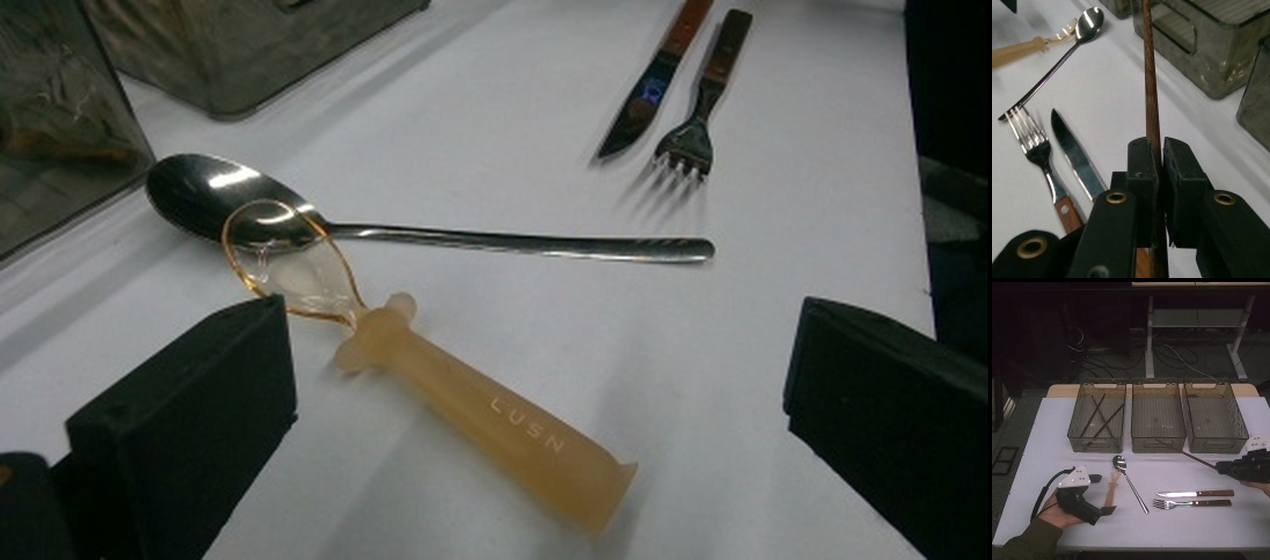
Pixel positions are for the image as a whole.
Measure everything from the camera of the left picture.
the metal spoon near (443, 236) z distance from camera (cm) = 17.5
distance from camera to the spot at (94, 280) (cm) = 14.7
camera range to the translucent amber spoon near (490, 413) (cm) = 12.2
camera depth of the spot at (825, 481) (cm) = 13.7
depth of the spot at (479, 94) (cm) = 23.3
